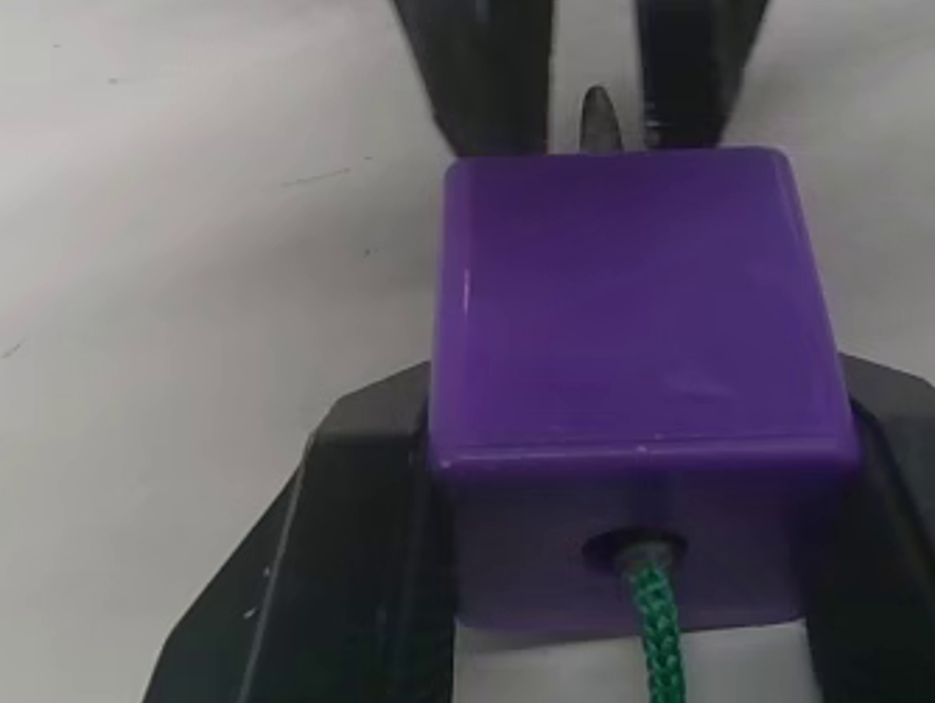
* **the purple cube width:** 1.1 in
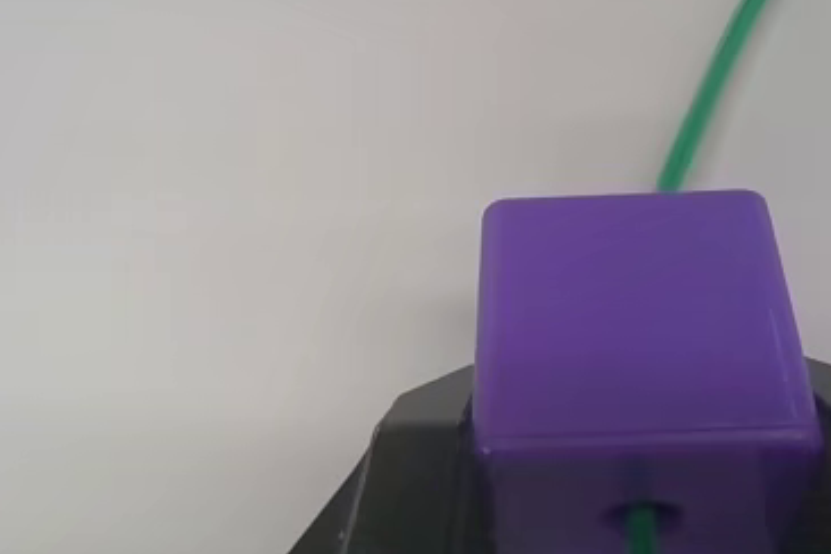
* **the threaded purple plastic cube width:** 1.1 in
